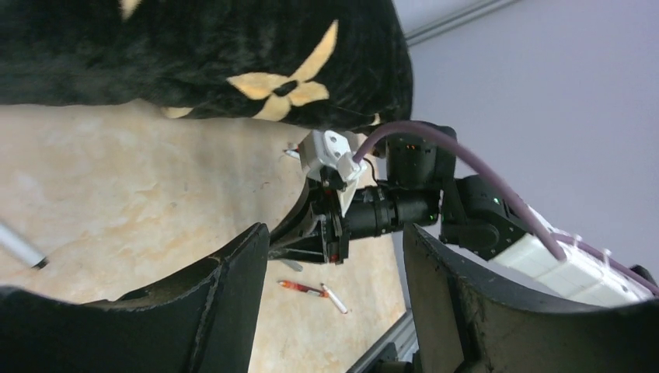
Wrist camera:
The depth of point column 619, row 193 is 0.71 metres.
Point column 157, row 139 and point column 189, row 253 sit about 0.12 metres from each other.
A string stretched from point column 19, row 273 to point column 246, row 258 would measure 0.23 metres.
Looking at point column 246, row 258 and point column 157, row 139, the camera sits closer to point column 246, row 258.
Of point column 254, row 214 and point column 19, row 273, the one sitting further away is point column 254, row 214.
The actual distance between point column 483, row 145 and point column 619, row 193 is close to 0.30 metres.
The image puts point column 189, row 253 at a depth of 0.35 metres.
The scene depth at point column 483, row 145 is 0.85 metres.
